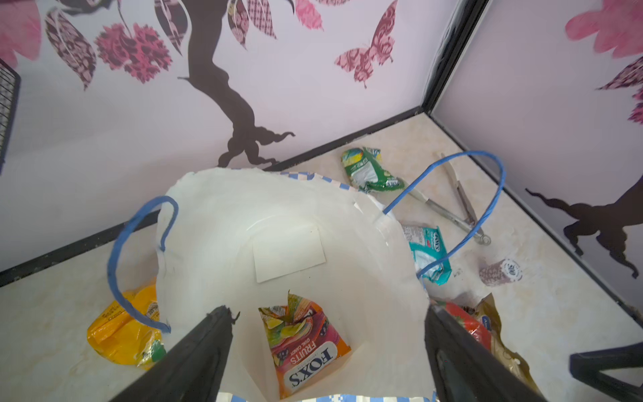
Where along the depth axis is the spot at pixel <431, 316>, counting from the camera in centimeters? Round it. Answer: 9cm or so.
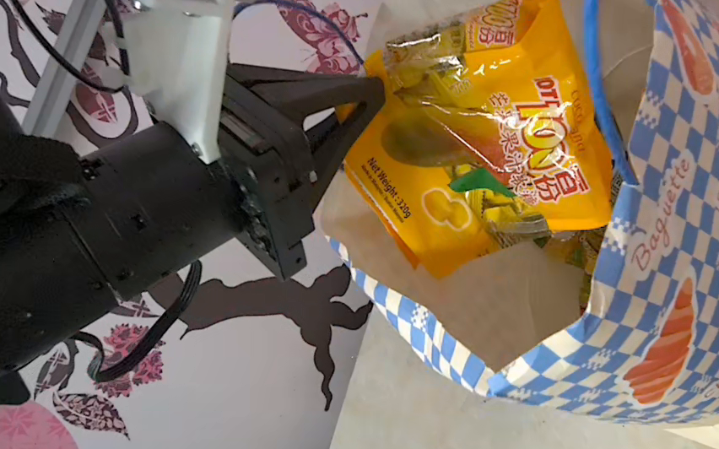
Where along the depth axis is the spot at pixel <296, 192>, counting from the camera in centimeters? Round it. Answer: 26cm or so.
